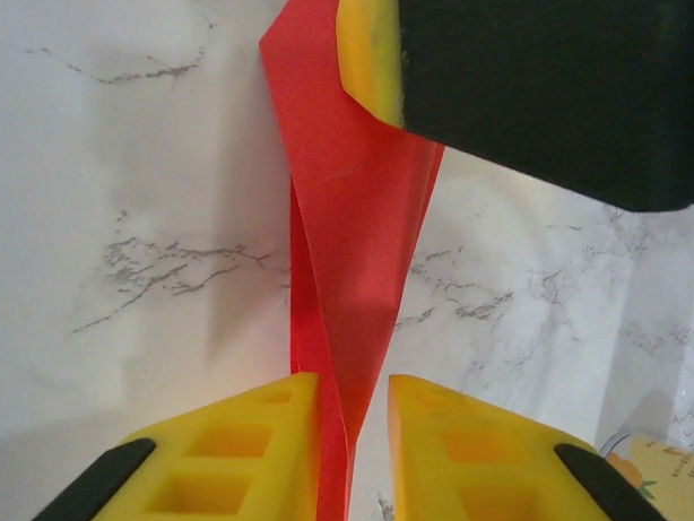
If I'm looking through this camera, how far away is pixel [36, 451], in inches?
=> Looks like 3.0 inches.
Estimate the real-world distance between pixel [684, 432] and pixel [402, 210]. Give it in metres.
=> My estimate is 0.264 metres.
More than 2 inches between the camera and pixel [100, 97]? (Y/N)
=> Y.
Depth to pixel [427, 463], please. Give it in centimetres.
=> Around 6.0 centimetres.
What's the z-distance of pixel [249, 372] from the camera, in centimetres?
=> The camera is 9.8 centimetres from pixel [249, 372].
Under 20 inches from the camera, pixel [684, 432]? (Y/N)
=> Y.
